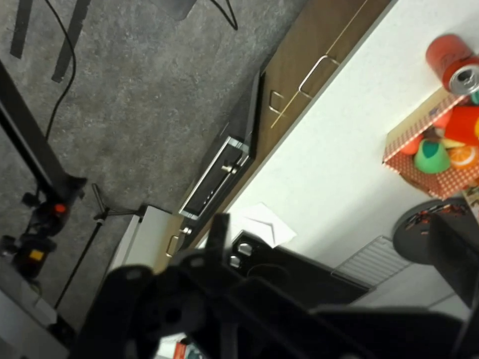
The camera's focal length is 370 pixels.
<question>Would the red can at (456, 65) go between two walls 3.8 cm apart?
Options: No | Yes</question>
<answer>No</answer>
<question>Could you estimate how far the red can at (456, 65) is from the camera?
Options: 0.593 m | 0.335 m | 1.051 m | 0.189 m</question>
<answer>0.593 m</answer>
